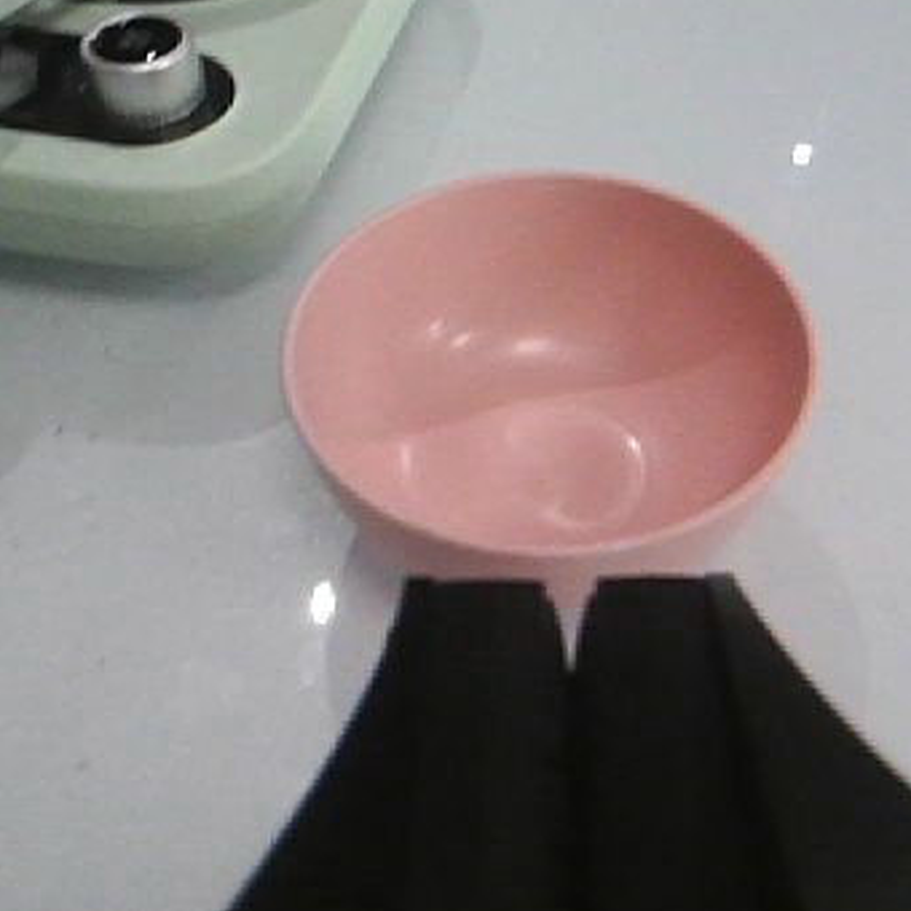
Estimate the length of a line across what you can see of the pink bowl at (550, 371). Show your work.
Physical size: about 12.7 cm
Opposite edges: (285, 384), (810, 384)
Apparent size = 810 - 285 = 525 px
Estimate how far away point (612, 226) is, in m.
0.381
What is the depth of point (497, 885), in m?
0.075
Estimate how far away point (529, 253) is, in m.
0.385
